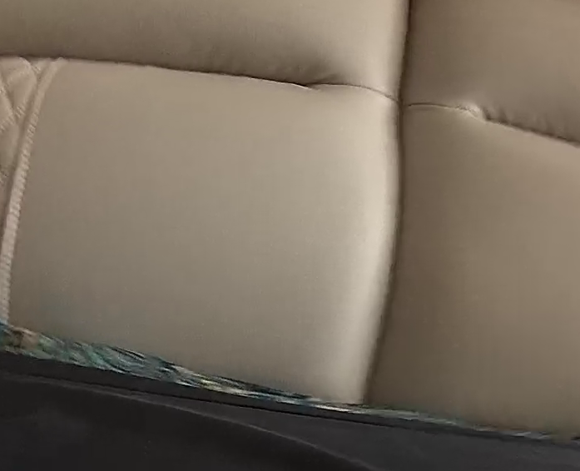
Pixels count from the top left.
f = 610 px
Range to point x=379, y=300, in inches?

approximately 21.6 in

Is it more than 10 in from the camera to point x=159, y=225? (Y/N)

Y

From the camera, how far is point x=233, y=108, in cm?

approximately 54.4 cm

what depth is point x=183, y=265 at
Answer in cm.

approximately 51.1 cm

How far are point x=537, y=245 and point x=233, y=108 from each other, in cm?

approximately 29.9 cm

